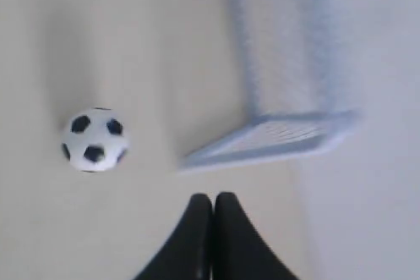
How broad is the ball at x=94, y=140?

roughly 38 millimetres

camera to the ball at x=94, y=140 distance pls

roughly 243 millimetres

